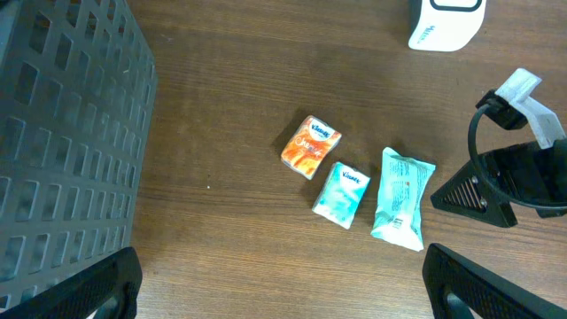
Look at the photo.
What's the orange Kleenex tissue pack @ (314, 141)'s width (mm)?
50 mm.
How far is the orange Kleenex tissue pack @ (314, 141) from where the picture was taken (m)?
0.398 m.
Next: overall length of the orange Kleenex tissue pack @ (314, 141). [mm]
79 mm.
